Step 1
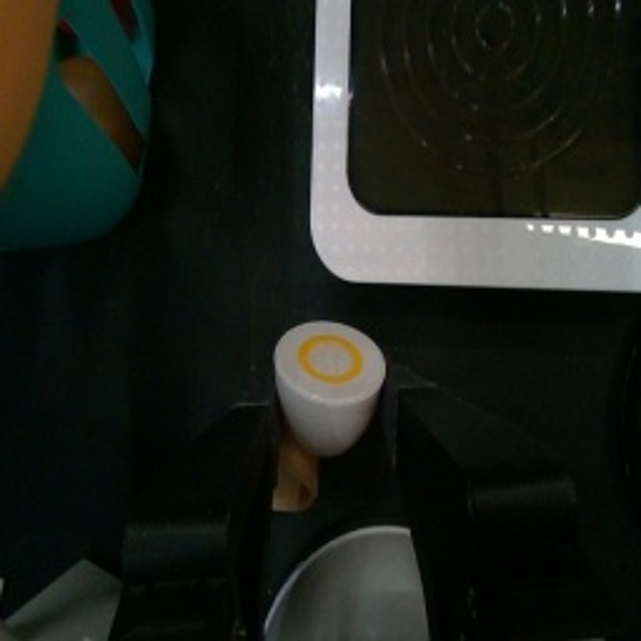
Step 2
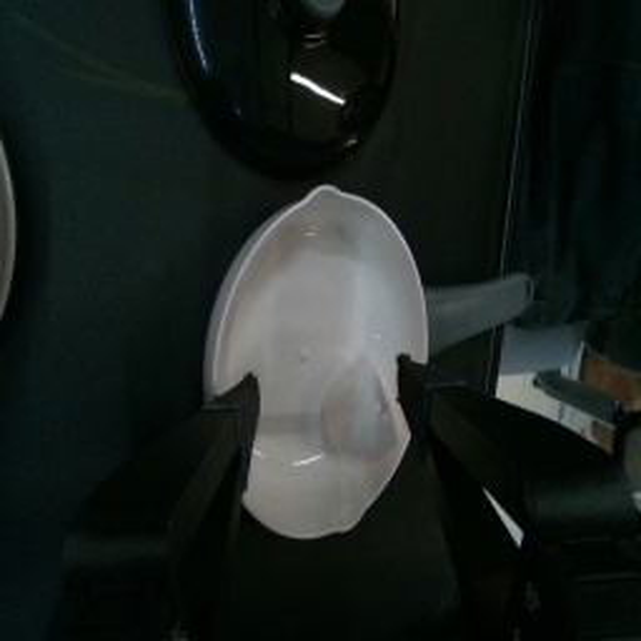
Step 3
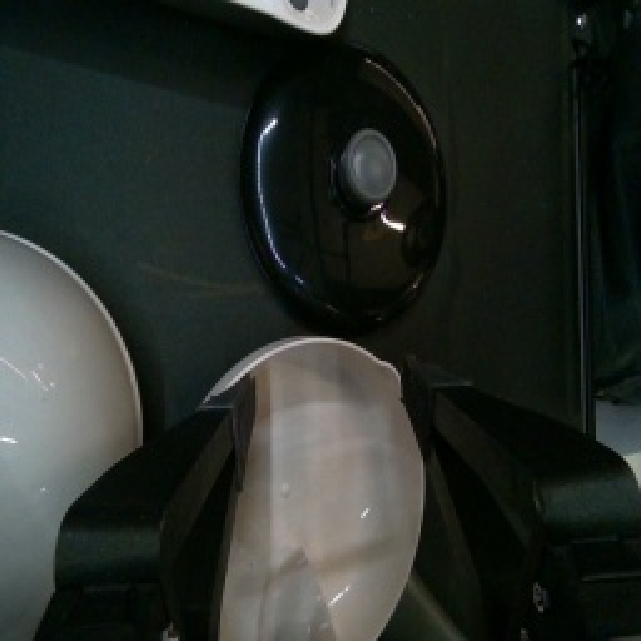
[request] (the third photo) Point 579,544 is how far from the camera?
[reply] About 7.2 cm
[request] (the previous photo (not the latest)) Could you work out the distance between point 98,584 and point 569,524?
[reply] About 8.5 cm
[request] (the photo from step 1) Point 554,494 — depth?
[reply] About 7.2 cm
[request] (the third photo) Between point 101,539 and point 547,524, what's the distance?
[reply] About 8.0 cm
